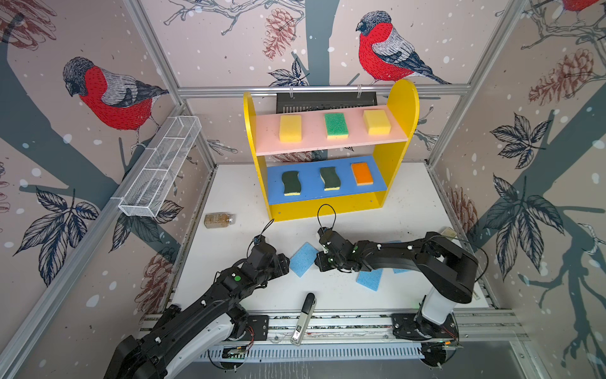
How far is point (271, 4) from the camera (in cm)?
76.0
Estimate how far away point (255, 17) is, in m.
0.78
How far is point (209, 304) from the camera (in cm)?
51.5
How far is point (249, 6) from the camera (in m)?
0.76
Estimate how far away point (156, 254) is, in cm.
84.0
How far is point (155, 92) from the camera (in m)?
0.85
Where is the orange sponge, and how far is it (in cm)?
(363, 176), 96.7 cm
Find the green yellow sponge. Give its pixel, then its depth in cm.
(336, 129), 73.9 cm
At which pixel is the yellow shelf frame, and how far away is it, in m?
(407, 107), 0.685 m
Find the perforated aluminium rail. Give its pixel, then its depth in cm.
(390, 352), 70.5 cm
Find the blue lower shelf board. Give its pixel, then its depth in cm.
(309, 176), 97.9 cm
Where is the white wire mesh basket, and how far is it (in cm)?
(145, 197), 70.8 cm
